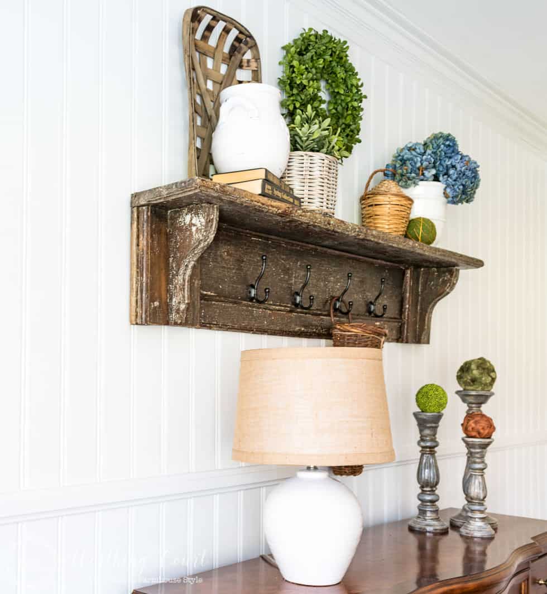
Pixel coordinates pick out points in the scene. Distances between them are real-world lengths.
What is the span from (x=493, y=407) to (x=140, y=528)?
1.83 m

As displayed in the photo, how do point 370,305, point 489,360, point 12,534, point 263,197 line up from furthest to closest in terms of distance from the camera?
1. point 489,360
2. point 370,305
3. point 263,197
4. point 12,534

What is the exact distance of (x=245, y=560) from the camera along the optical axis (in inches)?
72.8

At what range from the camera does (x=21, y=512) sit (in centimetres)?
138

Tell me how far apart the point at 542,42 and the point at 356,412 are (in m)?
1.73

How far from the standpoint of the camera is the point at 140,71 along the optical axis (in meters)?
1.67

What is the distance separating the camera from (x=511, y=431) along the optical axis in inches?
123

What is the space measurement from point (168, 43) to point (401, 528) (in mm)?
1516

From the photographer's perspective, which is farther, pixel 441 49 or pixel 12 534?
pixel 441 49

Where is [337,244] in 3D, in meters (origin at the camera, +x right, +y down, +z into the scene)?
(0.18, -0.15, 2.05)

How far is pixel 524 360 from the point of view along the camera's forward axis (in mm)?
3258

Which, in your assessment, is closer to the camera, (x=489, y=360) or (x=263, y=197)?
(x=263, y=197)

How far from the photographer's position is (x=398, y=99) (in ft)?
8.31

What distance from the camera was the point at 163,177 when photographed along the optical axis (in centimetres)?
171

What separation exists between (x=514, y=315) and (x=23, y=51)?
242cm

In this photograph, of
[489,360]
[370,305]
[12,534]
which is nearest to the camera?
[12,534]

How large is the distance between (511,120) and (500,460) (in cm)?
146

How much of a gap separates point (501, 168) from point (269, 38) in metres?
1.52

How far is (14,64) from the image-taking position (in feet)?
4.65

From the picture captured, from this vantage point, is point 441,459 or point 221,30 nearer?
point 221,30

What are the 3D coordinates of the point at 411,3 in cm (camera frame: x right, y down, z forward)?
(43, -92, 229)

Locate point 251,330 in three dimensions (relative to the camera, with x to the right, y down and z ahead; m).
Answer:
(-0.06, 0.09, 1.89)

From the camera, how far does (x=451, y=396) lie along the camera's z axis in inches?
108
